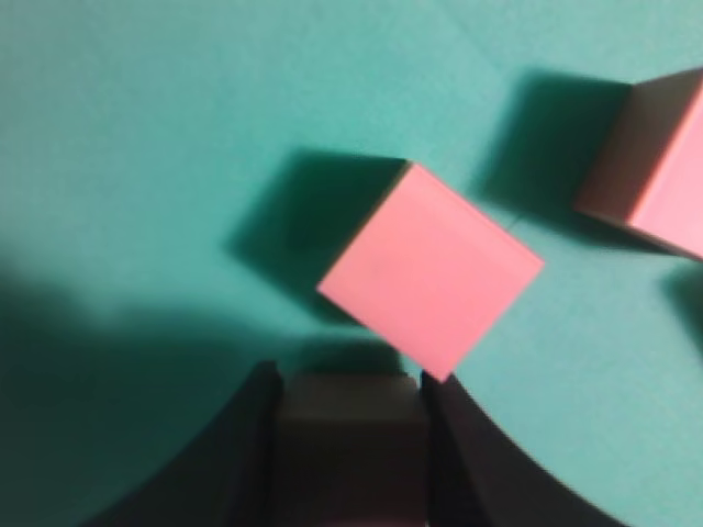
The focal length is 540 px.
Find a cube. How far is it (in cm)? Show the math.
Position in the image: (431, 271)
Opposite edges: (365, 225), (495, 321)
Size in the image = sqrt((495 - 365)^2 + (321 - 225)^2) = 162 px
Physical size: about 3.0 cm
Depth = focal length * physical size / size in the image = 540 * 3.0 / 162 = 10.0 cm
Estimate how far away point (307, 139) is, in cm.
12.8
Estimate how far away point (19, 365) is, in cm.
14.4
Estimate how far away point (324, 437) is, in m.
0.100
